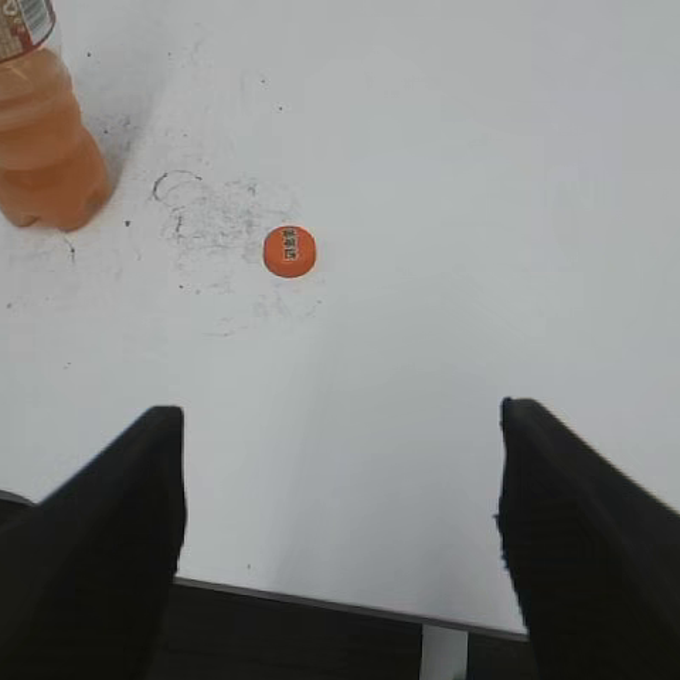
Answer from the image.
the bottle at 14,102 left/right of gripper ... left
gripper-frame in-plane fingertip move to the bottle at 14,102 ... left: 14.5 centimetres / up: 2.9 centimetres
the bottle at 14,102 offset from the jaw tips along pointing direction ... 23.2 centimetres
